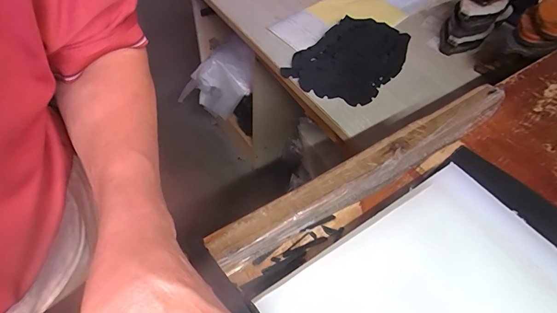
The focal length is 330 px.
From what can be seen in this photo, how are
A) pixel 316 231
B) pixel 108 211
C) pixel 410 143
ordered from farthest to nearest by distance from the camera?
pixel 410 143 > pixel 316 231 > pixel 108 211

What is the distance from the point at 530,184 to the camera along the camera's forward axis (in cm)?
39.8

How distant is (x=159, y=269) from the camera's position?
0.186 metres

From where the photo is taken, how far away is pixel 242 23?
0.882 meters

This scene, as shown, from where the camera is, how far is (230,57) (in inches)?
49.50

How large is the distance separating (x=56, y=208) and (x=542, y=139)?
0.559 m

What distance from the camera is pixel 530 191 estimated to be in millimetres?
391

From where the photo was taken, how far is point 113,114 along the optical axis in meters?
0.265

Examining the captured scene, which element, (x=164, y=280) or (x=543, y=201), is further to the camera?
(x=543, y=201)

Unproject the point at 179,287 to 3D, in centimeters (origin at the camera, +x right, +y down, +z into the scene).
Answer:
(-5.5, 7.2, 18.5)

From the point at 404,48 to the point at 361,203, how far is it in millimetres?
602

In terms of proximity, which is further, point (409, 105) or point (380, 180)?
point (409, 105)

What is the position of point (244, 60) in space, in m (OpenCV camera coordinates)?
(-0.128, -0.358, 1.253)

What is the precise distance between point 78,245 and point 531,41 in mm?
863

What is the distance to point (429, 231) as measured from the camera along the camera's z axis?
0.316 m

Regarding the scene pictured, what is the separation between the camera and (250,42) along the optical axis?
0.861 metres

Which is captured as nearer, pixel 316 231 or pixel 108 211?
pixel 108 211

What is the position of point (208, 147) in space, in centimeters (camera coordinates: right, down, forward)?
(-33.4, -4.3, 160.1)

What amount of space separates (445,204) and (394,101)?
470mm

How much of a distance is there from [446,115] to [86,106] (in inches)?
15.73

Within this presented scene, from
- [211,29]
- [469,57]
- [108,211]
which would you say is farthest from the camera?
[211,29]

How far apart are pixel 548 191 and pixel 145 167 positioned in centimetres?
43.8

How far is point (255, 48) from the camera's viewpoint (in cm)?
85.3
